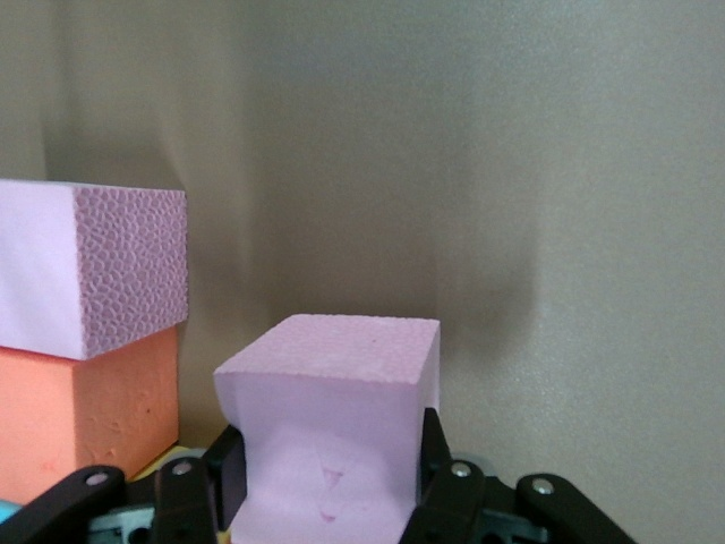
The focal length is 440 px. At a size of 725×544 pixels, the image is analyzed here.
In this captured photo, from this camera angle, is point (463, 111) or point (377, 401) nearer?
point (377, 401)

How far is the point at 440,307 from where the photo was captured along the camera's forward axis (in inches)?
6.97

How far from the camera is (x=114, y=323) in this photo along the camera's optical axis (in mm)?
161

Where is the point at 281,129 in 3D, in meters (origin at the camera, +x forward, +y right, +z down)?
(0.181, -0.035, -0.061)

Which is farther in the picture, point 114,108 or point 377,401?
point 114,108

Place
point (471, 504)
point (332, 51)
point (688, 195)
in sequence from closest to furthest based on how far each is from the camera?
point (471, 504) < point (688, 195) < point (332, 51)

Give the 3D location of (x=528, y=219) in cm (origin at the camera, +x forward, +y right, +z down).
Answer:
(16.5, 6.1, -2.2)

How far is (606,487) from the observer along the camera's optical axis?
173 millimetres

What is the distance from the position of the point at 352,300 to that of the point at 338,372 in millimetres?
67

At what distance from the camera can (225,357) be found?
0.204 meters

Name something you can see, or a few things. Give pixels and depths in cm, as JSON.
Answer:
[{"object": "pink block", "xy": [327, 432], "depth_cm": 12.1}]

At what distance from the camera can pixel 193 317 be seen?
20.5cm

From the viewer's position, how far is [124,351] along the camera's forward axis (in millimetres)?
174

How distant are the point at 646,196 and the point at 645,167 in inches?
0.41

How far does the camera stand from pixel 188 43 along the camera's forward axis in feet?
0.606

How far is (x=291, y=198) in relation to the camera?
185 mm

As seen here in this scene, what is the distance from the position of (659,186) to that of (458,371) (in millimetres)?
100
